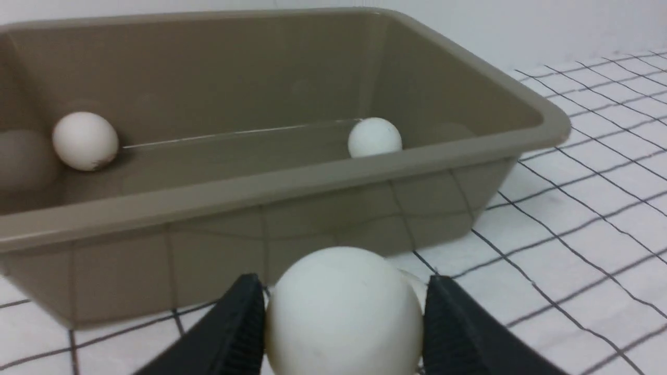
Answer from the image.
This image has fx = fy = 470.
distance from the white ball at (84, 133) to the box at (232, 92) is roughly 10 centimetres
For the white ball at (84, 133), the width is 4 centimetres.
